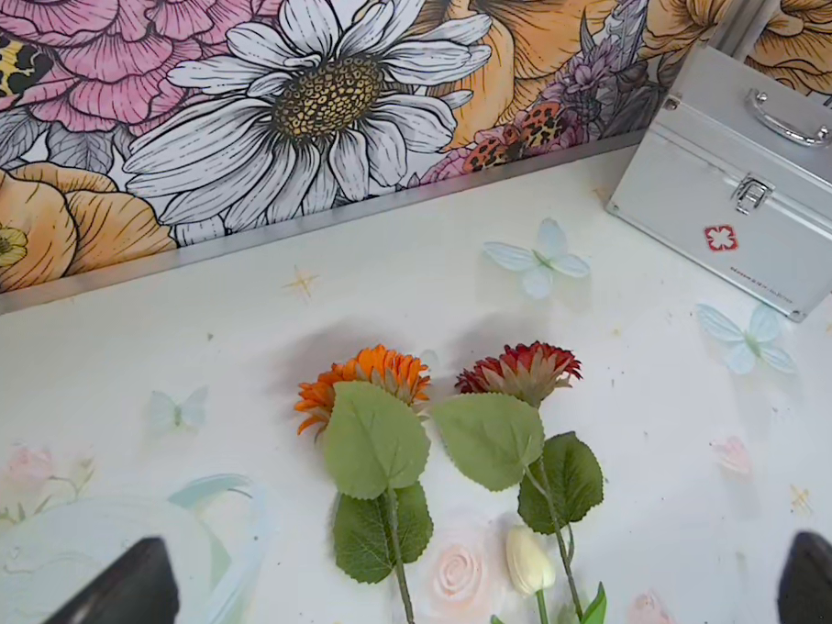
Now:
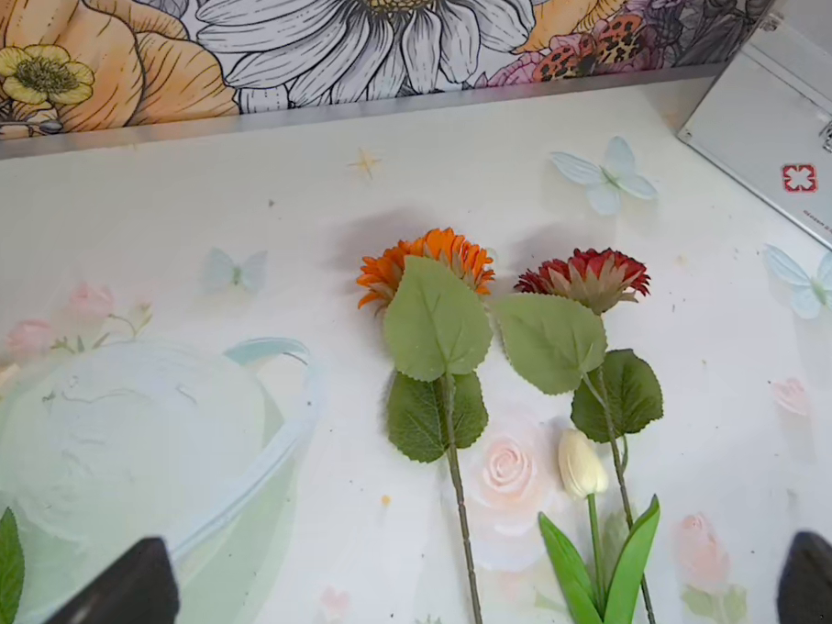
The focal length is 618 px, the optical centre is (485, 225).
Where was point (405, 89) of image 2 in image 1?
[340, 199]
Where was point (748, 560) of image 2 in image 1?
out of view
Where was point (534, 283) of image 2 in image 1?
[472, 381]
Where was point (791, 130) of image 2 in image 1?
[705, 196]
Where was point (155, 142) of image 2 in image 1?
[92, 291]
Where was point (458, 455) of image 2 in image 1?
[405, 570]
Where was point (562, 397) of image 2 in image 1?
[508, 492]
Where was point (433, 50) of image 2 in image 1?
[361, 162]
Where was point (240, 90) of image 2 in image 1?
[175, 226]
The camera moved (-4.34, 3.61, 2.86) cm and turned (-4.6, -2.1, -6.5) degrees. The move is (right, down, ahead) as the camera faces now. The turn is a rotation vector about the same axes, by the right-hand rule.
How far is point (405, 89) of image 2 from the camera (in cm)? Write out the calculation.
Same point in image 1: (340, 199)
Lens distortion: small, but non-square pixels can throw off triangulation
Estimated depth ≈ 62.8 cm
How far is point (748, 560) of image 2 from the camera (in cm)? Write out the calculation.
Same point in image 1: out of view, so can't triangulate
Estimated depth ≈ 45.2 cm
